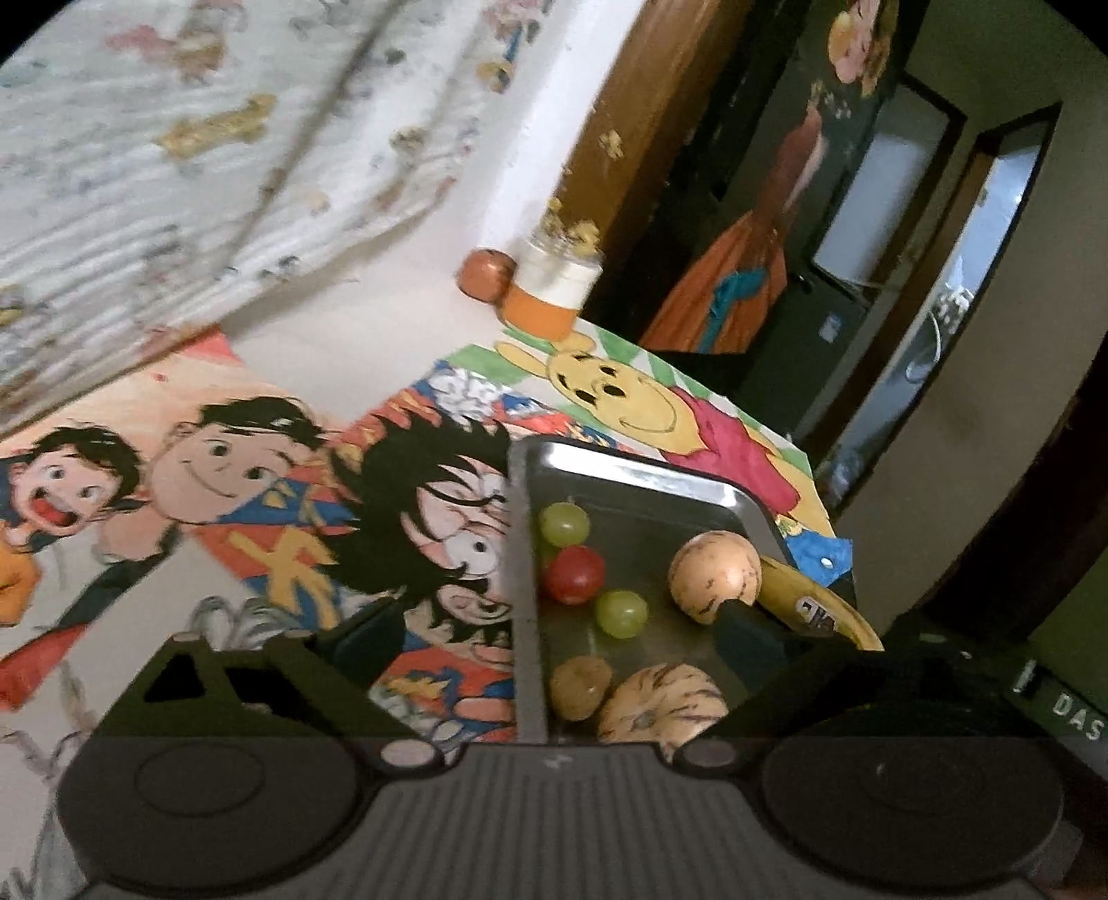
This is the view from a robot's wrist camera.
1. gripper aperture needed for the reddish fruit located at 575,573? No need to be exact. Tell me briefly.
My estimate is 3 centimeters.
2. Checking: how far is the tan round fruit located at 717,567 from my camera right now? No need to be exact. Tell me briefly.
It's roughly 26 centimeters from the lens.
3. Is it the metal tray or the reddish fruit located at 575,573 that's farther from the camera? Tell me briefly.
The metal tray is further away.
